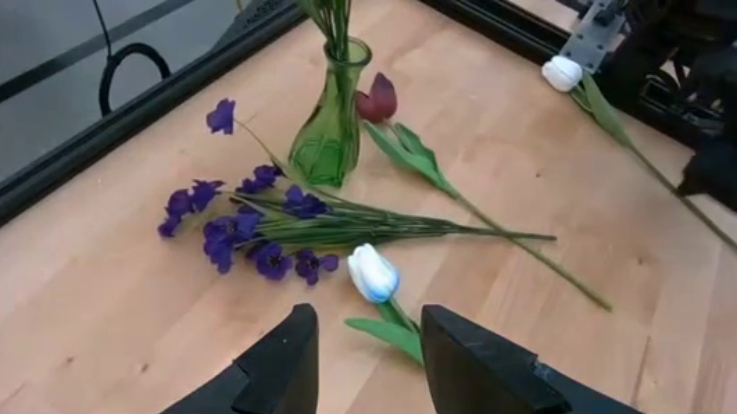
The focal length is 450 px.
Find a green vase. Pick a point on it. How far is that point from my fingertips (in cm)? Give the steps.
Where the fingertips would meet: pixel (369, 333), depth ≈ 11.0 cm
Green vase: pixel (322, 157), depth ≈ 41.5 cm
Forward = object depth − fingertip depth = 41.5 − 11.0 = 30.5 cm
Right of the fingertips ≈ -1.5 cm
Down from the fingertips ≈ -10.8 cm
Straight-line distance = √(forward² + right² + down²) = √(30.5² + (-1.5)² + (-10.8)²) = 32.4 cm
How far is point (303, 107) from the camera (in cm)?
47.8
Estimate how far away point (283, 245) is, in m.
0.371
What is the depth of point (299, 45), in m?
0.530
